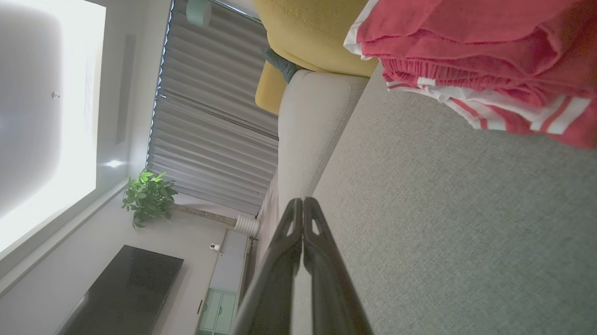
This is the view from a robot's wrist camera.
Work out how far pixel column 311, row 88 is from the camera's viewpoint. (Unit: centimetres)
About 111.7 centimetres
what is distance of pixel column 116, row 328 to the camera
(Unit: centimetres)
About 200.4 centimetres
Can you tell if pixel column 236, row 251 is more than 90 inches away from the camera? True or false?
True
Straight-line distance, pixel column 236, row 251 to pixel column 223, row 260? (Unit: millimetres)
About 248 millimetres
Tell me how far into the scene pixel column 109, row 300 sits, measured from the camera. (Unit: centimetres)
About 220.3 centimetres
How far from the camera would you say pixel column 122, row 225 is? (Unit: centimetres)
About 316.8 centimetres
